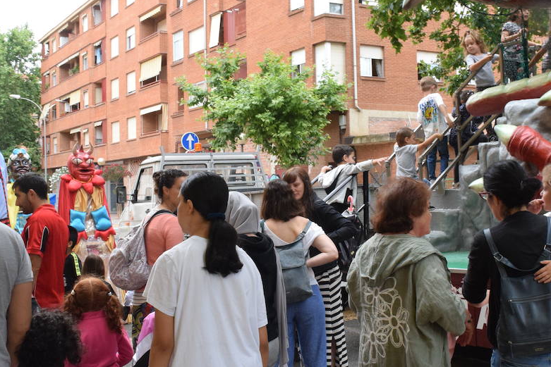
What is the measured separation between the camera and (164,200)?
4348 mm

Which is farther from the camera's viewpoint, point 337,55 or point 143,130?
point 143,130

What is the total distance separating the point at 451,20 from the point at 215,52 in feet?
54.1

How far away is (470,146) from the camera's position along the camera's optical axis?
8370mm

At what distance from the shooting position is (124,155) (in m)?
38.1

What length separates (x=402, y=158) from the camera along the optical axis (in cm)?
874

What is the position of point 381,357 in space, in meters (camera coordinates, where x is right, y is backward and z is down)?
(0.45, -2.92, 0.74)

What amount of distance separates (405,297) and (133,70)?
1417 inches

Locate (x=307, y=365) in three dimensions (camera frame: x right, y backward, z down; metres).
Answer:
(0.22, -4.65, 1.24)

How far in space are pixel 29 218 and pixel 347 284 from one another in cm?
251

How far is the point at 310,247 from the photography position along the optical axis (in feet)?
16.5

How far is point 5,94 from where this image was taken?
46.1m

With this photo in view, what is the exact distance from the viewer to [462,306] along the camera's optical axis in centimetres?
282

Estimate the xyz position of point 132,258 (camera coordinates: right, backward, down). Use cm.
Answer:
(-87, -419, 46)

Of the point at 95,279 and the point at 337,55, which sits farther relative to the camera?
the point at 337,55

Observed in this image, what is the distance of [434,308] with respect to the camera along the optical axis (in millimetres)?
2738

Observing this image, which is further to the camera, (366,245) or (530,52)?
(530,52)

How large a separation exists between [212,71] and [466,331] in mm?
20194

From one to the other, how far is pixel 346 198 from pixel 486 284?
4.78 metres

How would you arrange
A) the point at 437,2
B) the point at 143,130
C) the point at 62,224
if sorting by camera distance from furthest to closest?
the point at 143,130, the point at 437,2, the point at 62,224

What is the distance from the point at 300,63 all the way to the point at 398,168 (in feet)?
51.6

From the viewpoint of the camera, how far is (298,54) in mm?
24190

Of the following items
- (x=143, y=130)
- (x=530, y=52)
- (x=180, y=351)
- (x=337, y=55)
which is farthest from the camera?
(x=143, y=130)
